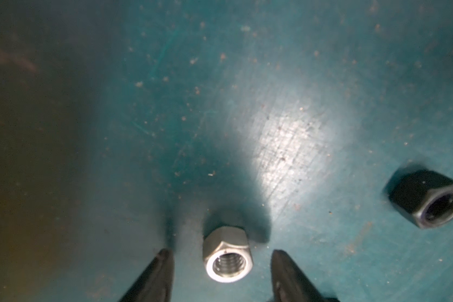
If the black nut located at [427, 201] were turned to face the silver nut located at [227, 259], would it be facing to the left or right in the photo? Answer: left
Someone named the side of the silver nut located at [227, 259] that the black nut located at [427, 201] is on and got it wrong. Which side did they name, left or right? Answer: left
